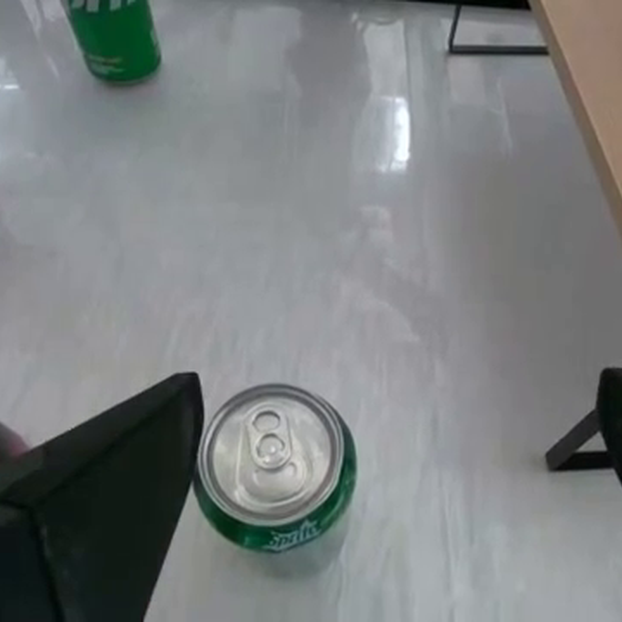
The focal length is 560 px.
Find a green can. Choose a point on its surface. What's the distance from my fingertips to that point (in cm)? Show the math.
Where the fingertips would meet: pixel (402, 406), depth ≈ 10.9 cm
Green can: pixel (130, 26), depth ≈ 45.9 cm
Forward = object depth - fingertip depth = 45.9 - 10.9 = 35.0 cm
Right of the fingertips ≈ -19.0 cm
Down from the fingertips ≈ -25.4 cm
Total distance = sqrt(forward^2 + right^2 + down^2) = sqrt(35.0^2 + (-19.0)^2 + (-25.4)^2) = 47.2 cm
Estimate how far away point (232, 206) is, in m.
0.434
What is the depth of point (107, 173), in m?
0.445
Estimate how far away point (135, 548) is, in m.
0.081
